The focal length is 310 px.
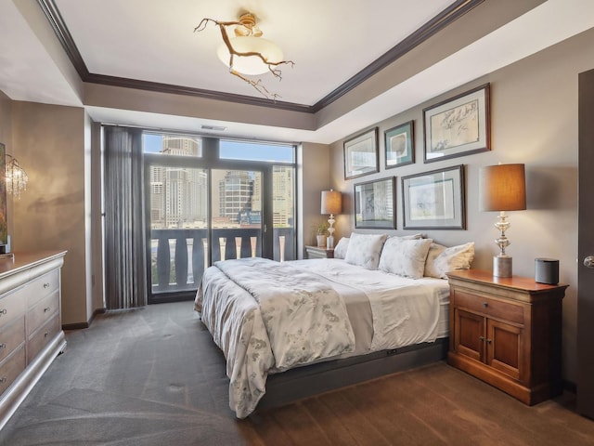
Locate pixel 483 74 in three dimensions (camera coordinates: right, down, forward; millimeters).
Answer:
(1682, -1338, 2795)

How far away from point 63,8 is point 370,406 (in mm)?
3650

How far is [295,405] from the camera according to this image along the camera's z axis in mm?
2045

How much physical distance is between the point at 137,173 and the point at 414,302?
3.88m

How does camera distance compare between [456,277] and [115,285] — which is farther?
[115,285]

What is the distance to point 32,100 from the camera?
3334 mm

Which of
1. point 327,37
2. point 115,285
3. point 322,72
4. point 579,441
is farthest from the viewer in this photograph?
point 115,285

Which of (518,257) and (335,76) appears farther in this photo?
(335,76)

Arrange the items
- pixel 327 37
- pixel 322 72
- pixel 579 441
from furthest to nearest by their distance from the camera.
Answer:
pixel 322 72 → pixel 327 37 → pixel 579 441

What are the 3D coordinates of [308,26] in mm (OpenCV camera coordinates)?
(98, -1660, 2615)

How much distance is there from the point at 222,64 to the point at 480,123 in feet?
8.56

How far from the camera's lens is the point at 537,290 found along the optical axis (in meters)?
1.98

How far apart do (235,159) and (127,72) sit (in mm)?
1935

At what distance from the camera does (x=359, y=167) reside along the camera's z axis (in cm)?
456

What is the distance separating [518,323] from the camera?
207 centimetres

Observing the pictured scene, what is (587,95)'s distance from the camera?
6.06 feet

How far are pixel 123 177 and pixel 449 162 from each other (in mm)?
4071

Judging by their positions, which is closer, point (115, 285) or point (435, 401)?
point (435, 401)

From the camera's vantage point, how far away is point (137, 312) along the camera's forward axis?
4.13 metres

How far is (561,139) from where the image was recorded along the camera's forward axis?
225cm

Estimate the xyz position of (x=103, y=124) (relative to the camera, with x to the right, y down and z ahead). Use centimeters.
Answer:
(-259, -132, 414)

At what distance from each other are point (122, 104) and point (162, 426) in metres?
3.40

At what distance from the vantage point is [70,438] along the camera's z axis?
1742 mm
